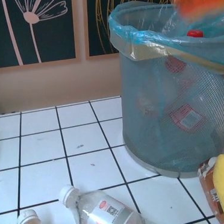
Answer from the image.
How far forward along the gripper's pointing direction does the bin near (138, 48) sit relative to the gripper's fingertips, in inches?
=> 10.6 in
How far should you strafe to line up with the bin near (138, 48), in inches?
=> 2.7 in right
